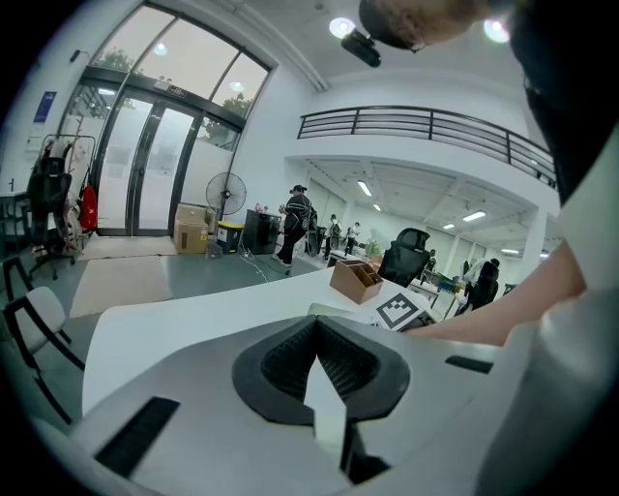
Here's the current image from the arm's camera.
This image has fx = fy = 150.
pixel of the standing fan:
x=225, y=193
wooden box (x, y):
x=355, y=282
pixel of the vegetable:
Not visible.
